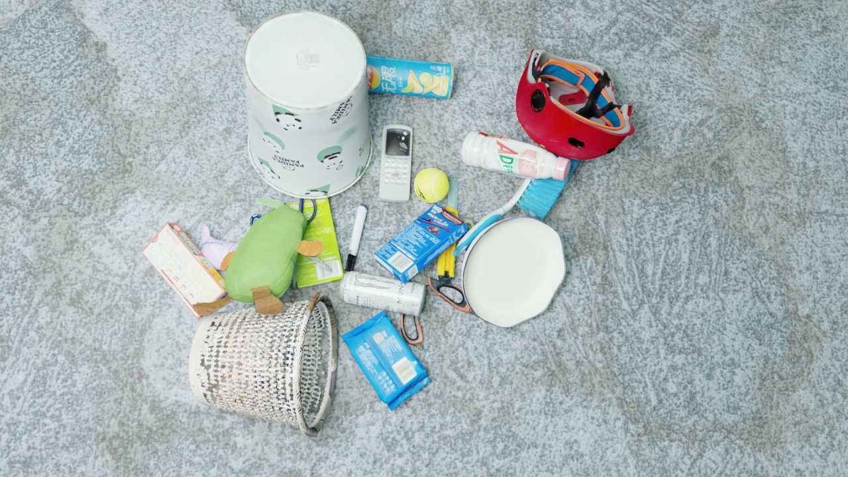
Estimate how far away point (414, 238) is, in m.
1.08
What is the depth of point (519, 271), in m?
1.07
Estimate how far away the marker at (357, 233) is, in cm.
111.8
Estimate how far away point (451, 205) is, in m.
1.13
